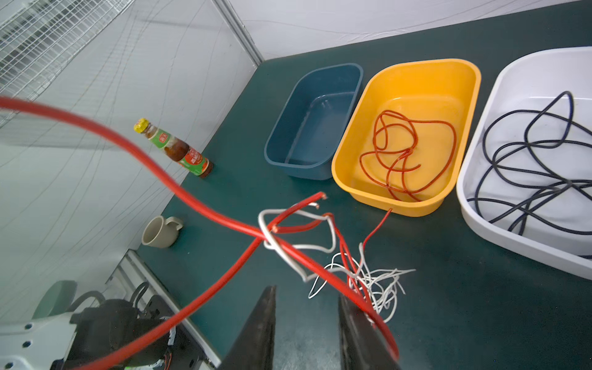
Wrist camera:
<question>Which of the sauce bottle @ (177, 149) or the beige mug would a wiper moving downward from the image's top border reach sooner? Format: JSON</question>
<answer>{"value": "the sauce bottle"}</answer>
<question>Moving sideways, through which edge could the beige mug leave the frame only after the longer trip: right or left? Format: JSON</question>
<answer>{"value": "right"}</answer>
<question>To push the beige mug off the nearer of the photo's left and right edges, which side of it do I poke, left or right? Format: JSON</question>
<answer>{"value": "right"}</answer>
<question>Which side edge of the frame is the sauce bottle @ (177, 149) closest to: left or right? Format: JSON</question>
<answer>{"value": "left"}</answer>
